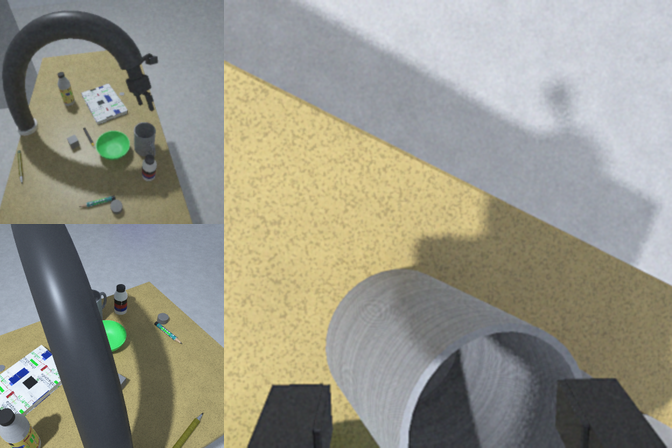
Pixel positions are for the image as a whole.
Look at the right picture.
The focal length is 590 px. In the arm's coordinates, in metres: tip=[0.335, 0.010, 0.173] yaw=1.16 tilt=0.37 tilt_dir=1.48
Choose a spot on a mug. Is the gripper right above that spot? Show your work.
Mug: at (466, 389)
Where the gripper would land: (307, 276)
Error right in the picture ≈ 0.074 m
Error up in the picture ≈ -0.059 m
Picture right, in the arm's axes = (cos(yaw), sin(yaw)) = (cos(1.16), sin(1.16)) = (0.399, 0.917)
Picture up, in the arm's axes = (-sin(yaw), cos(yaw)) = (-0.917, 0.399)
Move = error right × picture right + error up × picture up = 0.074 × (0.399, 0.917) + (-0.059) × (-0.917, 0.399) = (0.084, 0.044) m
New position = tip + move = (0.335, 0.010) + (0.084, 0.044) = (0.419, 0.054) m
Distance to move = √(0.084² + 0.044²) = 0.095 m
Lined up (within 0.02 m)? 0.095 ≥ 0.02, so no
